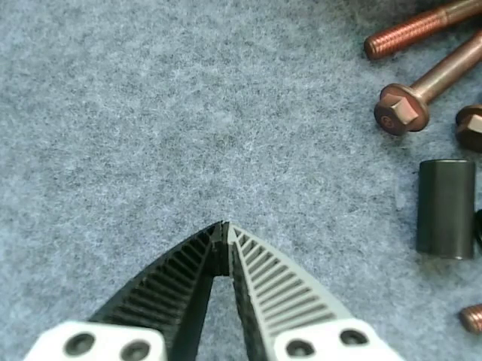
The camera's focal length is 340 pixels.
the black sleeve estimated length: 33 millimeters
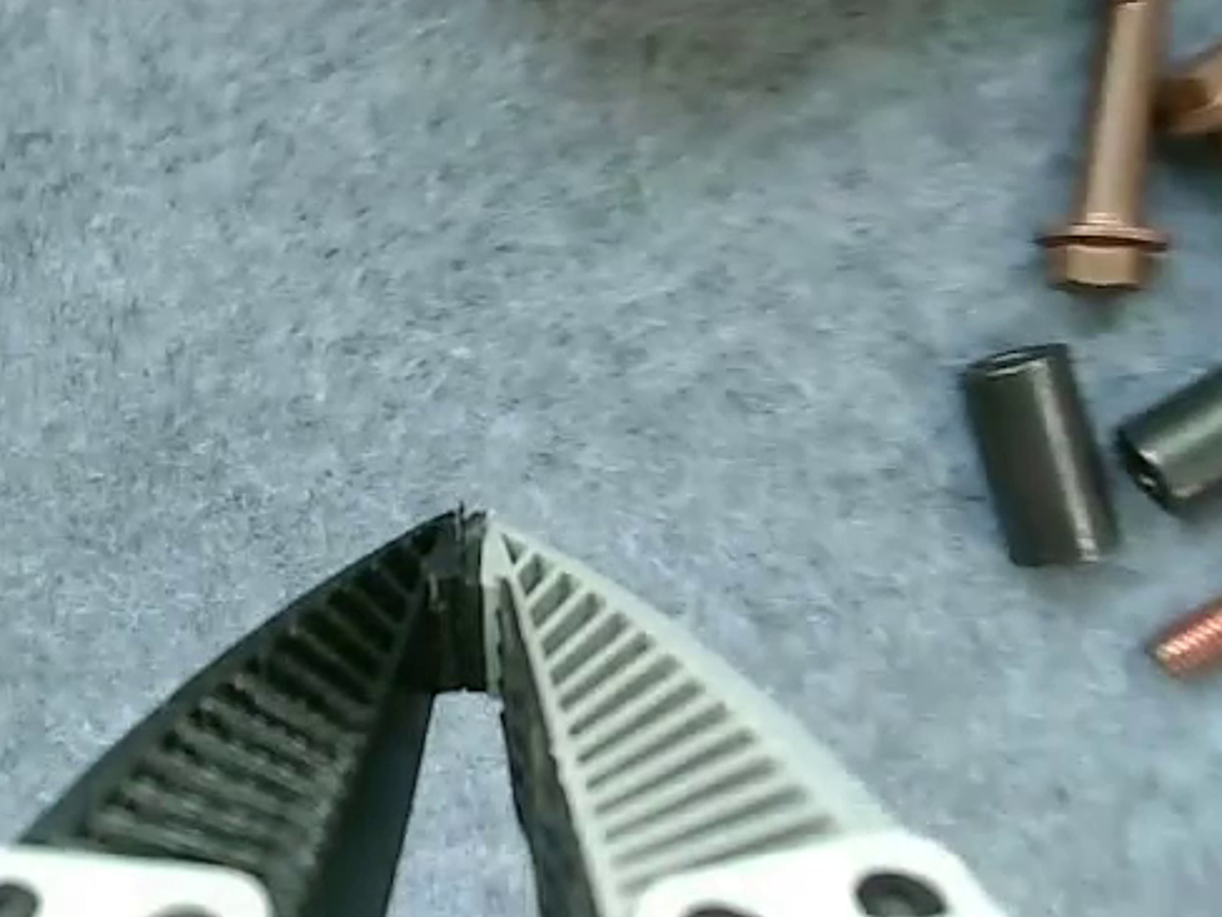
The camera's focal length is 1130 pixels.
the loose sleeve estimated length: 34 millimeters
